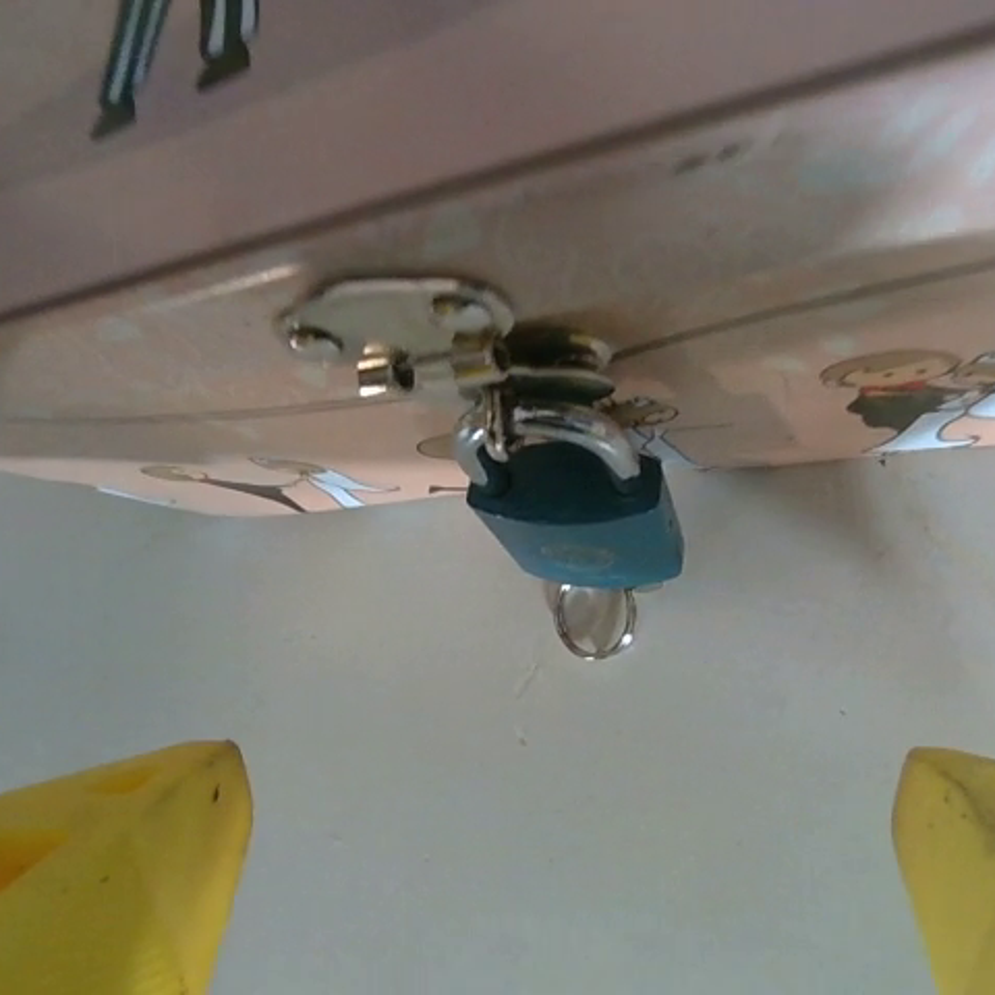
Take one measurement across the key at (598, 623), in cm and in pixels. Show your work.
Actual size ≈ 1.5 cm
Opposite edges: (553, 620), (636, 627)
Size in pixels = √((636 - 553)² + (627 - 620)²) = 83 px
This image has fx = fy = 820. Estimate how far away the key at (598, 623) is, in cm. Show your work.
Depth = focal length · actual size / size in pixels = 820 · 1.5 / 83 = 14.8 cm
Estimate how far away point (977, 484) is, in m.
0.12
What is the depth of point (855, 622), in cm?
11.9
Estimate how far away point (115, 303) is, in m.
0.07
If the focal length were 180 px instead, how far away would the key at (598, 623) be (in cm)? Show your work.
Depth = focal length · actual size / size in pixels = 180 · 1.5 / 83 = 3.3 cm
